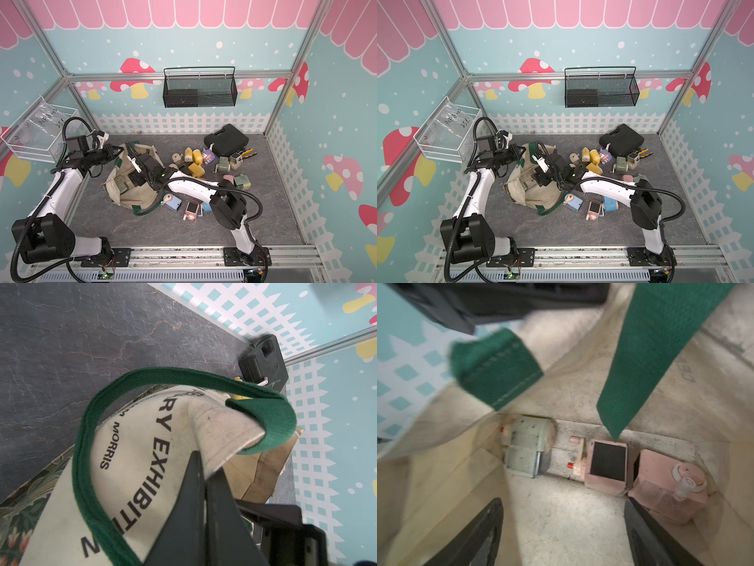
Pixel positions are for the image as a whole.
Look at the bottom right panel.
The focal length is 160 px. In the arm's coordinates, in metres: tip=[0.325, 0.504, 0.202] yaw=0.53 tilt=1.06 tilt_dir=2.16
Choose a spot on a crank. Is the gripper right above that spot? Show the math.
Crank: pixel (669, 486)
Where the gripper would land: (575, 526)
Offset right in the picture ≈ 0.116 m
Offset up in the picture ≈ 0.036 m
Picture right, in the arm's axes = (cos(yaw), sin(yaw)) = (cos(0.53), sin(0.53)) = (0.863, 0.506)
Picture up, in the arm's axes = (-sin(yaw), cos(yaw)) = (-0.506, 0.863)
Move = offset right * picture right + offset up * picture up = 0.116 * (0.863, 0.506) + 0.036 * (-0.506, 0.863) = (0.082, 0.090) m
Target = tip + move = (0.325, 0.504) + (0.082, 0.090) = (0.407, 0.594) m
Distance to move = sqrt(0.082^2 + 0.090^2) = 0.122 m
Lined up (within 0.02 m)? 0.122 >= 0.02, so no
